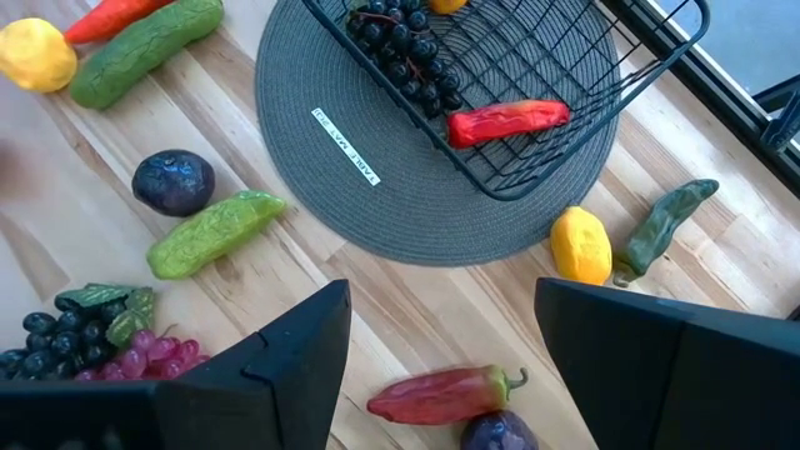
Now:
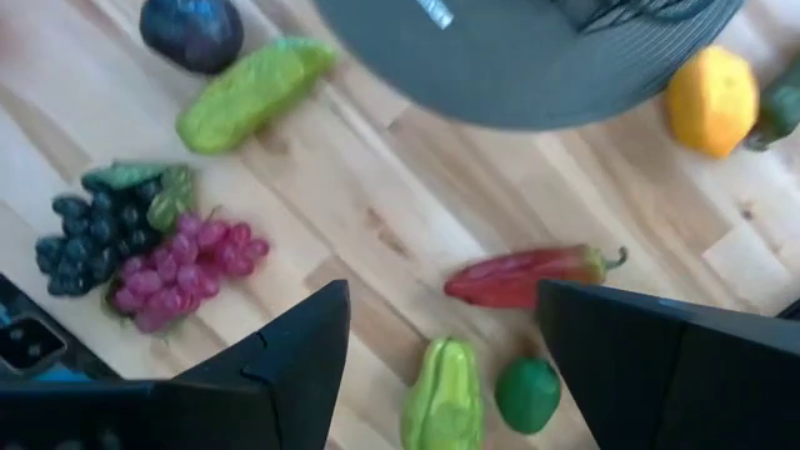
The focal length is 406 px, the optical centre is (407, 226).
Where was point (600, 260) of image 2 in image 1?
[504, 380]
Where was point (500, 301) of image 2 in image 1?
[417, 418]
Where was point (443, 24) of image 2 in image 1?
[373, 182]
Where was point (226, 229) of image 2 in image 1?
[176, 345]
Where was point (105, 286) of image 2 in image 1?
hidden
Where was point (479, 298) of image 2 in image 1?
[398, 415]
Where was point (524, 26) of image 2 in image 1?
[436, 187]
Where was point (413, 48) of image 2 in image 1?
[349, 200]
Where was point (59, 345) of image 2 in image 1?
out of view
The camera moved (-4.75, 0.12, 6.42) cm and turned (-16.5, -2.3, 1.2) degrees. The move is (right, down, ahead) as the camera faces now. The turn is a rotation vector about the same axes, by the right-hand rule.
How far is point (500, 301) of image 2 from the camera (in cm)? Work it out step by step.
In image 1: (417, 418)
Lens distortion: small
Without the rotation = (417, 418) rotated by (16.5, 2.3, -1.2) degrees = (434, 289)
Shift in x = 434 - 500 = -66 px
Pixels from centre = 434 - 407 = 27 px
Depth = (focal length * move right - pixels from centre * move ahead) / shift = (406 * (-4.75) - 27 * 6.42) / (-66) = (-1928.5 - 173.34) / (-66) = -2101.84 / (-66) = 31.8 cm
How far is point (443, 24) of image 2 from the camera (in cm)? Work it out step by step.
In image 1: (373, 182)
Lens distortion: small
Without the rotation = (373, 182) rotated by (16.5, 2.3, -1.2) degrees = (385, 57)
Shift in x = 385 - 443 = -58 px
Pixels from centre = 385 - 407 = -22 px
Depth = (focal length * move right - pixels from centre * move ahead) / shift = (406 * (-4.75) - (-22) * 6.42) / (-58) = (-1928.5 - (-141.24)) / (-58) = -1787.26 / (-58) = 30.8 cm
